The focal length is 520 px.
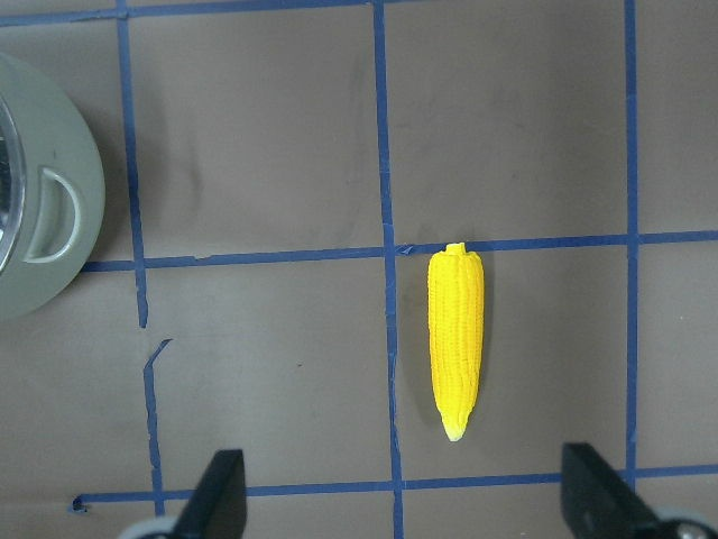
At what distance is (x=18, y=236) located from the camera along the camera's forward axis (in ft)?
1.217

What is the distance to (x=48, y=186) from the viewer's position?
38.9 centimetres

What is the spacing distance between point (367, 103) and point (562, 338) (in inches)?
11.65

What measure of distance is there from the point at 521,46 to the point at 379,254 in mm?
234

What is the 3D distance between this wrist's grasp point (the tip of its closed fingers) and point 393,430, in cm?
37.7

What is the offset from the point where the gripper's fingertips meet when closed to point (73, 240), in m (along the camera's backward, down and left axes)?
(-0.225, -0.080, 0.225)

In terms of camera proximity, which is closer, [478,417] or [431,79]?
[431,79]

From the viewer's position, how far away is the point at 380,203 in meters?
0.500

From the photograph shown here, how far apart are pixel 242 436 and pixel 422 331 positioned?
20.9 cm

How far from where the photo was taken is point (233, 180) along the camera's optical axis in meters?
0.499

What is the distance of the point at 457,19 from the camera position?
0.483 meters

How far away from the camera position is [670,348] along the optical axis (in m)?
0.513

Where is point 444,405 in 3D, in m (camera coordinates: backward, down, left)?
(-0.495, 0.128, -0.080)

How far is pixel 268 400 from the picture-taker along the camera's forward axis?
520 millimetres

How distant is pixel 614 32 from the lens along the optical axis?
483mm

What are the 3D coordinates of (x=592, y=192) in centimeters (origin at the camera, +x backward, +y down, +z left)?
(-49.8, -7.5, -22.2)

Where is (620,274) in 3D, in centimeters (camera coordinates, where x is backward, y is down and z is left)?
(-50.6, 0.3, -25.3)

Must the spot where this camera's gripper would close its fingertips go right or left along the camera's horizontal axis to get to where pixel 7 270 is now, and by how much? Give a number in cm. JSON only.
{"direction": "left", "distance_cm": 26.8}

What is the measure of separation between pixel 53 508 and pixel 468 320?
0.463 metres

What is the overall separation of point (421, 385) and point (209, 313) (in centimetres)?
22.1

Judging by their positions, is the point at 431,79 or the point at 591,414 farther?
the point at 591,414

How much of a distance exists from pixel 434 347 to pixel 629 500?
0.380m

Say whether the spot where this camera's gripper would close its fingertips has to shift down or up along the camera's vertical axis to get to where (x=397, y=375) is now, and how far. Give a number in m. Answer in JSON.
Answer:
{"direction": "down", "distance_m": 0.046}

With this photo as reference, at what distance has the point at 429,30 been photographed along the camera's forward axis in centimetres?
48.4
